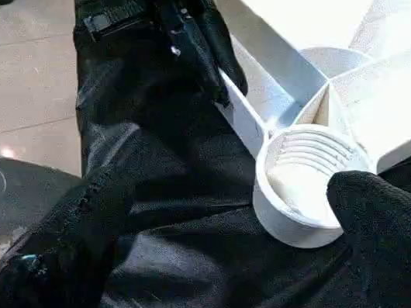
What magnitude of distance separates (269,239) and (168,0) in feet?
0.53

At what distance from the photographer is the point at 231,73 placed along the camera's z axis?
0.20 meters

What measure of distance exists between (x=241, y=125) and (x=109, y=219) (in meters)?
0.12

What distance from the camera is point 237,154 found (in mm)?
191

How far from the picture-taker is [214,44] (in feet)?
0.66

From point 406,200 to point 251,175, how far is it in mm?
112

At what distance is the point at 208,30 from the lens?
0.20 m

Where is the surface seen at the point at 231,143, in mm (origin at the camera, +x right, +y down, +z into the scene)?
(17, -6, 196)

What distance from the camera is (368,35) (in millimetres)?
244

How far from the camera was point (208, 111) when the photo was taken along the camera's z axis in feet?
0.69

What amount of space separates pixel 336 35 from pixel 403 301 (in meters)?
0.23

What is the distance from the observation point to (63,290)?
0.06 meters

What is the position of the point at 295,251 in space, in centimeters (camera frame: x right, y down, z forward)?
(4.7, 5.1, 15.6)

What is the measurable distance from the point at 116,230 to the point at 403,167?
179mm

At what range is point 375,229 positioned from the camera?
0.07 meters

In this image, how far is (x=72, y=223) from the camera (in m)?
0.07

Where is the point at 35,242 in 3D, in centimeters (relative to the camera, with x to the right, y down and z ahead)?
(-3.4, 1.8, 6.1)

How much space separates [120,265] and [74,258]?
0.325ft
